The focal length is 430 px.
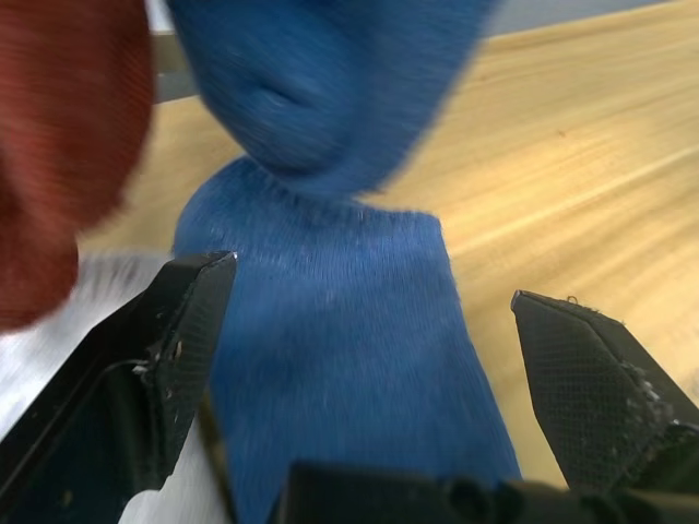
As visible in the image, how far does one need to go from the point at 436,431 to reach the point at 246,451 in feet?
0.184

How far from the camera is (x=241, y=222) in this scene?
0.155m

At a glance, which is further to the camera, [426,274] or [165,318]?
[426,274]

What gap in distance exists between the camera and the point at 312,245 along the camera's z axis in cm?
15.7

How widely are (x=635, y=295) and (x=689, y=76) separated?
0.171 m

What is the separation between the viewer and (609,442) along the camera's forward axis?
71mm

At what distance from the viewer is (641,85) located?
9.56 inches

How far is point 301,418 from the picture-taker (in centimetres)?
12.8

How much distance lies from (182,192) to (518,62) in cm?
19.3

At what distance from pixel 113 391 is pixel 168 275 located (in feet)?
0.078

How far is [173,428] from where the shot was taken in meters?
0.070

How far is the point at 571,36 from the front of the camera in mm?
256

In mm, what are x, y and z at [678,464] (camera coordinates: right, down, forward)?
(48, 29, 61)

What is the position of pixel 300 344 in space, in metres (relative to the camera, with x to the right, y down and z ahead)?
(-0.014, 0.026, 0.139)

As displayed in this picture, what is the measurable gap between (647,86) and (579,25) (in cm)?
5.7

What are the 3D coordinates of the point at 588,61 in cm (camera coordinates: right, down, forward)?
(14.2, -11.6, 24.6)

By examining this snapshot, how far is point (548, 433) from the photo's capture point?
0.090 metres

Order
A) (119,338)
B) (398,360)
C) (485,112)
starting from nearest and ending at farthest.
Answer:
1. (119,338)
2. (398,360)
3. (485,112)

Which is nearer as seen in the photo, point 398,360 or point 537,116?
point 398,360

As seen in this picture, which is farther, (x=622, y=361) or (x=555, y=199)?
(x=555, y=199)

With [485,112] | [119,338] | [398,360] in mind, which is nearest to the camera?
[119,338]

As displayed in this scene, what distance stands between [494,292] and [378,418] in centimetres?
6.9

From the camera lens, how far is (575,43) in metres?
0.253
